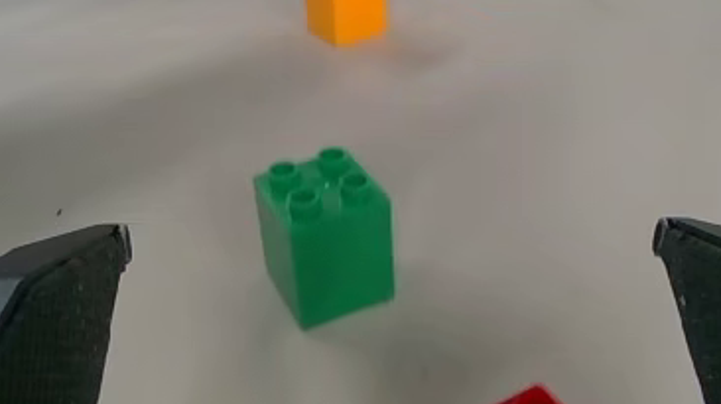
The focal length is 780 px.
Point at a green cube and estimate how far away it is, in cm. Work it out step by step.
Position in the image: (324, 213)
Edge pixels: (307, 162), (351, 312)
Apparent size = sqrt((351 - 307)^2 + (312 - 162)^2) = 156 px
True size ≈ 4.5 cm
Depth = focal length * true size / apparent size = 780 * 4.5 / 156 = 22.5 cm
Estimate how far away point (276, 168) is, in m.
0.216
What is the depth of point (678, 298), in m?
0.101
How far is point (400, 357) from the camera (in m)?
0.214
